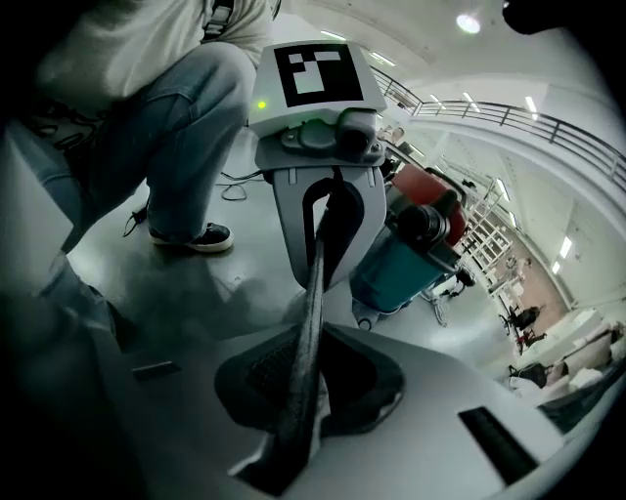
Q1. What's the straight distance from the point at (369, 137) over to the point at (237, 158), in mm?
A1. The distance is about 1254 mm.

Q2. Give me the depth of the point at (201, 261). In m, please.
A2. Estimated at 0.373 m.

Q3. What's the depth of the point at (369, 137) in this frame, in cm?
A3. Roughly 8.3 cm.

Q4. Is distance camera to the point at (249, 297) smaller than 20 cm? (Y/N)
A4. N

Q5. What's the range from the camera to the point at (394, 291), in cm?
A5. The camera is 32.6 cm from the point at (394, 291).

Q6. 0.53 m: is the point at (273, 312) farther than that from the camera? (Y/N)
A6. N

